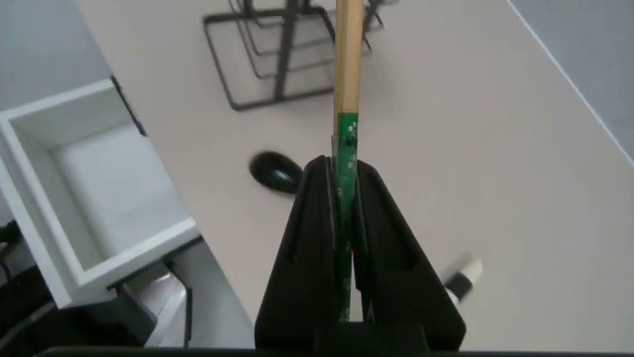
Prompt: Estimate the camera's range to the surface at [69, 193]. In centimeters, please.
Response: 65.5 cm

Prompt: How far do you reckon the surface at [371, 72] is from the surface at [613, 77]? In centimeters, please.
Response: 36.4 cm

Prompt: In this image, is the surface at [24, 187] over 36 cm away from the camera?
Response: yes

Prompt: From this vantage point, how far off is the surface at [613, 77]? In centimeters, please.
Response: 46.9 cm

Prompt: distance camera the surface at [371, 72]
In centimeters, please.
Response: 41.6 cm

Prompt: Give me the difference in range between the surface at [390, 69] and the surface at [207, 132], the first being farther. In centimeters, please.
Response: 11.6 cm

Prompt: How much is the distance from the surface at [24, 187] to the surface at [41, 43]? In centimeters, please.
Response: 80.4 cm

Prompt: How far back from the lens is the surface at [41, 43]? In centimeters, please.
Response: 103.2 cm

